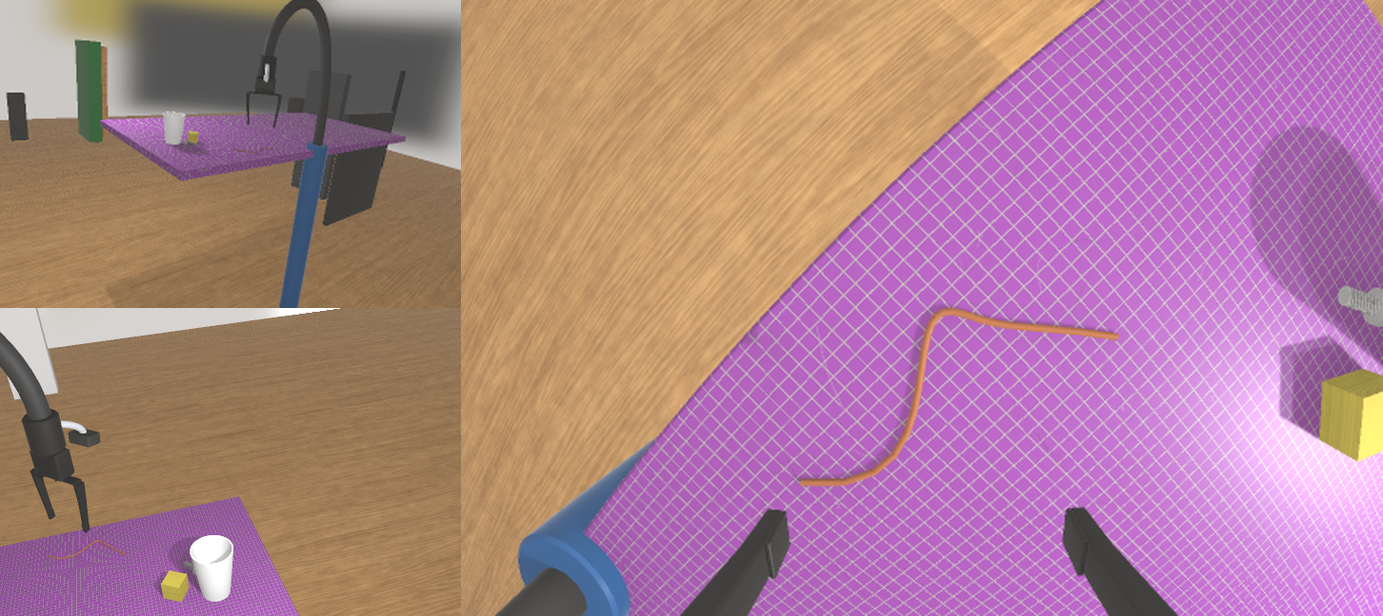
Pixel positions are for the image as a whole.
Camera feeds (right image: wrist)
[request] Along the line the hand is pointing, how far ahead of the fingertips does the cube seen at column 1360, row 414 lie? [m]
[reply] 0.051 m
[request] How far is the bolt seen at column 1372, row 305 from where the fingertips are? [m]
[reply] 0.277 m
[request] Which way is the cube seen at column 1360, row 414, left or right of the gripper jaws?
[reply] right
[request] in gripper-cam coordinates, is the cube seen at column 1360, row 414 an up move or a down move?
[reply] up
